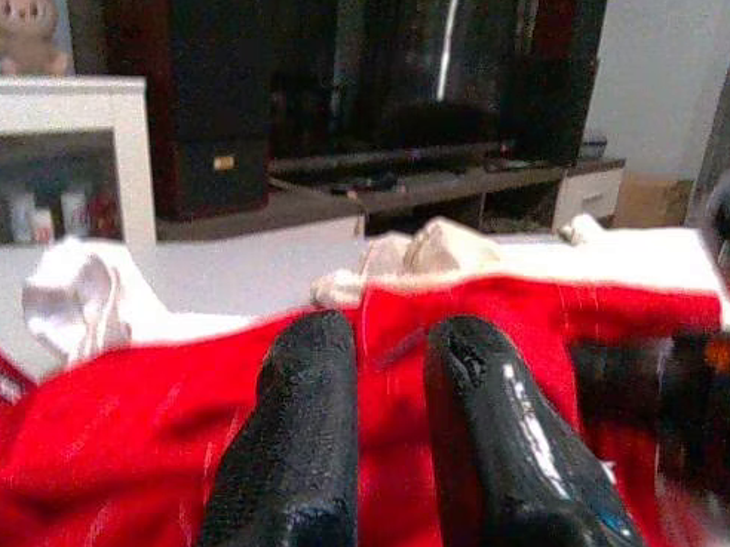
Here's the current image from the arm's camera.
Q1. Not the pixel distance, the real one: how far is the point at <113, 129> from the point at <64, 248>, in centimeters?
A1. 78.8

Q2. Next: the point at <385, 276> or the point at <64, 248>, which is closer to the camera?
A2. point at <64, 248>

Q3. Next: the point at <579, 304> or the point at <113, 129>, which is closer to the camera?
A3. point at <579, 304>

Q4. Which would the camera see as farther away: the point at <313, 320> or the point at <609, 243>?
A4. point at <609, 243>

Q5. Distance of the point at <336, 337> from the lens, in centimeters?
A5. 8.6

Q6. distance from the point at <609, 243> to the point at <579, 304>, in centimeters?
A6. 53.7

